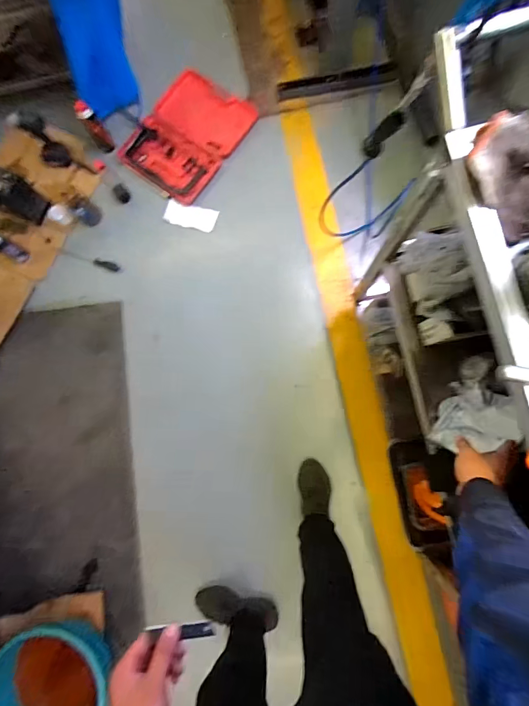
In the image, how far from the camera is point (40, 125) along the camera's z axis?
154.7cm

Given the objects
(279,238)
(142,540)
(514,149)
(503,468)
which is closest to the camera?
(514,149)

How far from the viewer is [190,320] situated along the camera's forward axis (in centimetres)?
144.7

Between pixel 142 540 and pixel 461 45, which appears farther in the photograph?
pixel 142 540

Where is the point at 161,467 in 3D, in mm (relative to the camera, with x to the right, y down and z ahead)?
(-397, 440, 1377)

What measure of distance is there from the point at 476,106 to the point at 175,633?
4.952ft

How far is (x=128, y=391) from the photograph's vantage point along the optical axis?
4.601 ft

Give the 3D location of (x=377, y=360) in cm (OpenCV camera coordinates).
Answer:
(38.1, 2.5, 120.4)

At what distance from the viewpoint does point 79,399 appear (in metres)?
1.750

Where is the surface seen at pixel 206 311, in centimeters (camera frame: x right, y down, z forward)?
(-23.5, -17.0, 146.0)

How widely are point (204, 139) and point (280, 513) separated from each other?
64.36 inches

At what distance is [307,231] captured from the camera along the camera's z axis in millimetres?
1489

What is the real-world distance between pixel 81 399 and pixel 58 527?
582mm

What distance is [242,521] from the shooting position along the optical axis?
1361mm

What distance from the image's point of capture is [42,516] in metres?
1.385

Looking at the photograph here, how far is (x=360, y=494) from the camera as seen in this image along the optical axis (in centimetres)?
132.4

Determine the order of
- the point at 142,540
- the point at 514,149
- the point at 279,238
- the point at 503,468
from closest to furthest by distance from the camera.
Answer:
the point at 514,149 < the point at 503,468 < the point at 142,540 < the point at 279,238

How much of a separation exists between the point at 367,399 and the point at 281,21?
175.3cm

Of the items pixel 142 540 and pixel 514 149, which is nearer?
pixel 514 149

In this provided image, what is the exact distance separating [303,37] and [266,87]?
265 millimetres

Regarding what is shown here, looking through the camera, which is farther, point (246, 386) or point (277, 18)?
point (277, 18)

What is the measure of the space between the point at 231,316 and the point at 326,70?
110.9cm

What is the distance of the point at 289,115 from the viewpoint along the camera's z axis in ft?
4.971
